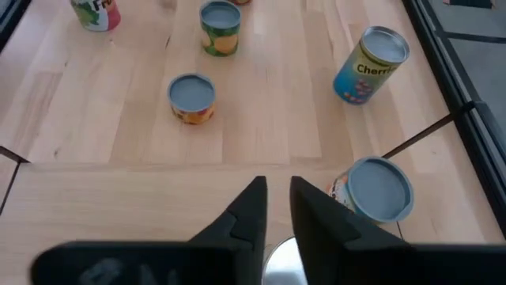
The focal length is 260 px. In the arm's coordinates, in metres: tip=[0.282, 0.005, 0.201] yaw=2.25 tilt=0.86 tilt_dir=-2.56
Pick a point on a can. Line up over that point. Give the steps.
Can: at (380, 52)
Spot straight below the gripper: (240, 246)
Error right in the image ≈ 0.171 m
Error up in the image ≈ 0.231 m
Image right, in the arm's axes = (cos(yaw), sin(yaw)) = (cos(2.25), sin(2.25)) = (-0.628, 0.778)
Image up, in the arm's axes = (-sin(yaw), cos(yaw)) = (-0.778, -0.628)
Move = error right · image right + error up · image up = 0.171 · (-0.628, 0.778) + 0.231 · (-0.778, -0.628) = (-0.287, -0.012) m
New position = tip + move = (0.282, 0.005) + (-0.287, -0.012) = (-0.005, -0.007) m
Distance to move = √((-0.287)² + (-0.012)²) = 0.287 m
Lined up before the move (within 0.02 m)? 0.287 ≥ 0.02, so no
